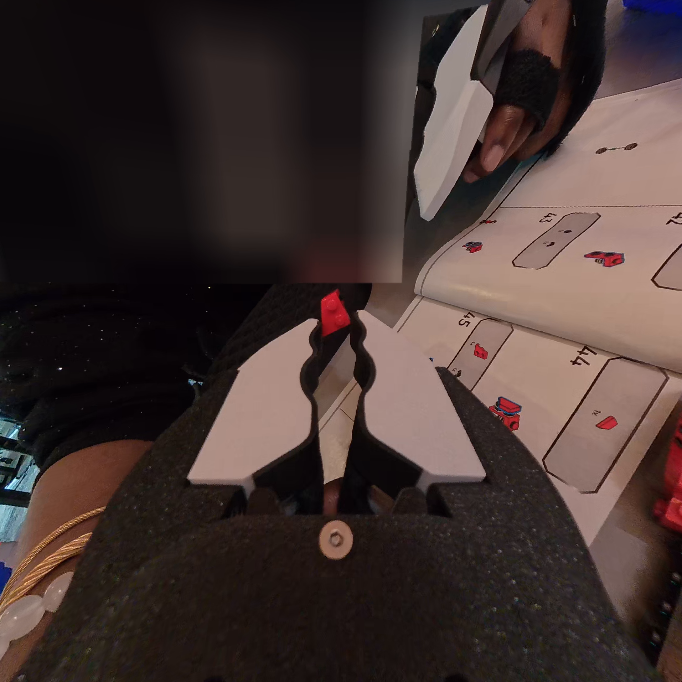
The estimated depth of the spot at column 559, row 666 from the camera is 37 millimeters.
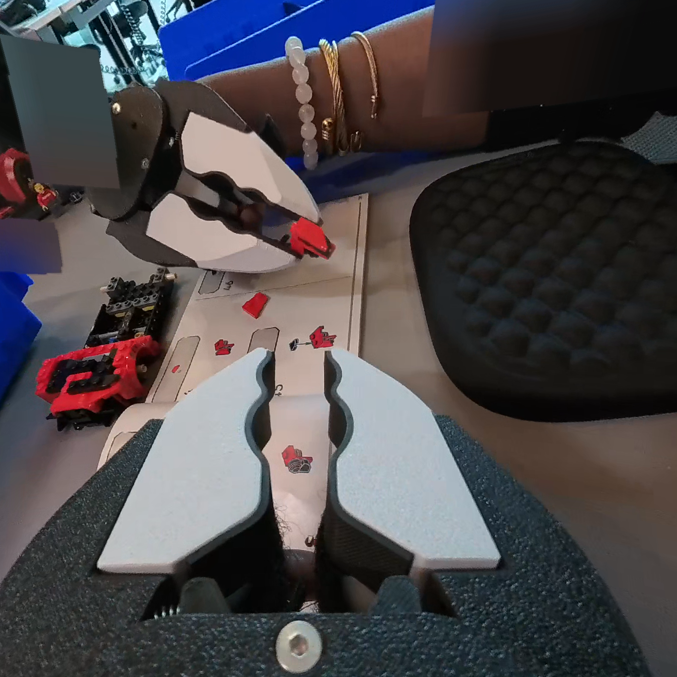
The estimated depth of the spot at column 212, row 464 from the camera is 77 millimeters.
